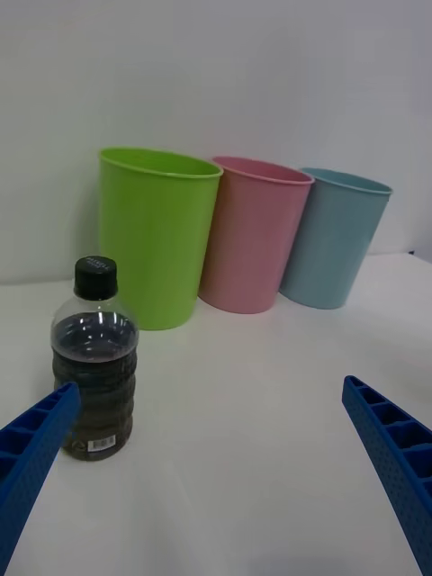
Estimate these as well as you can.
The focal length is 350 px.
Input: ok so the spot at pixel (377,485) and the spot at pixel (167,183), which one is further away from the camera in this shot
Output: spot at pixel (167,183)
Input: What's the length of the vector from the spot at pixel (85,14) to the spot at pixel (167,183) in cm? Number only.
Output: 24.5
Input: Tell me if the spot at pixel (85,14) is nearer to the camera than 27 centimeters. Yes or no?
Output: No
Input: Is the spot at pixel (346,257) nearer to the camera than the spot at pixel (22,47), or the other way round?
Output: spot at pixel (22,47)
Input: Depth reading at the spot at pixel (204,301) in cm? Number only.
Output: 61.4
Input: Give me the range from the camera to the spot at pixel (283,493). Give it in cm. Number only.
Output: 31.3
